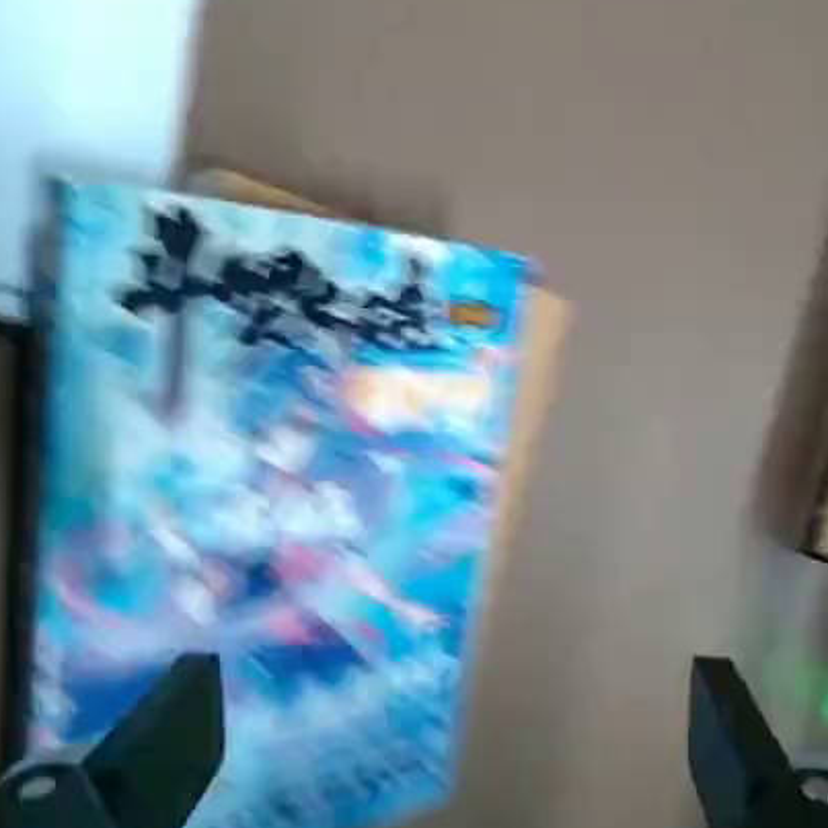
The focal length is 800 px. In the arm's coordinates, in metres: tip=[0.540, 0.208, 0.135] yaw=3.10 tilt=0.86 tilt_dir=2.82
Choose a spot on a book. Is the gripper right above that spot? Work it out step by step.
Book: pixel (276, 524)
Spot straight below the gripper: (214, 515)
Error right in the image ≈ 0.018 m
Error up in the image ≈ -0.009 m
Image right, in the arm's axes = (cos(yaw), sin(yaw)) = (cos(3.10), sin(3.10)) = (-0.999, 0.042)
Image up, in the arm's axes = (-sin(yaw), cos(yaw)) = (-0.042, -0.999)
Move = error right × image right + error up × image up = 0.018 × (-0.999, 0.042) + (-0.009) × (-0.042, -0.999) = (-0.018, 0.010) m
New position = tip + move = (0.540, 0.208) + (-0.018, 0.010) = (0.522, 0.218) m
Distance to move = √((-0.018)² + 0.010²) = 0.021 m
Lined up (within 0.02 m)? 0.021 ≥ 0.02, so no
